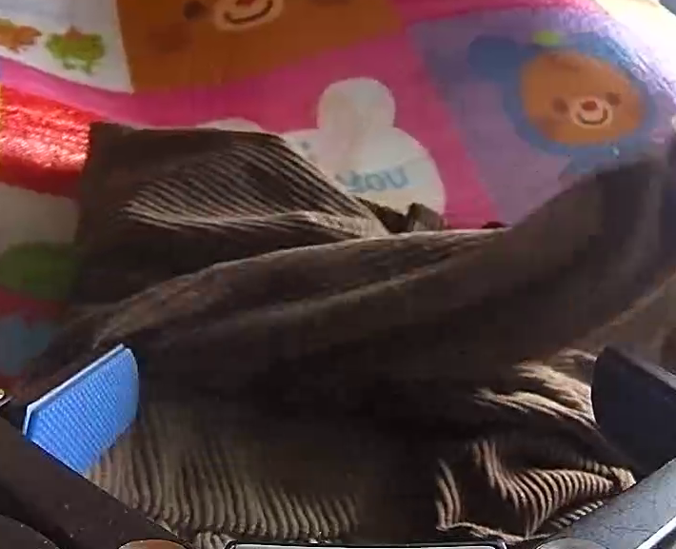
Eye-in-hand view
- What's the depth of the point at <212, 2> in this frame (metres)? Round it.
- 0.49m.
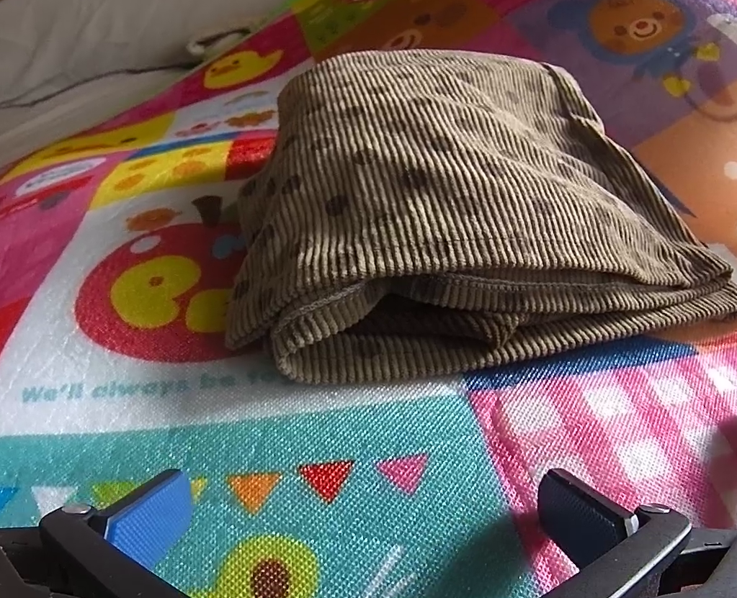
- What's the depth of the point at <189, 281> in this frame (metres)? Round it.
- 0.24m.
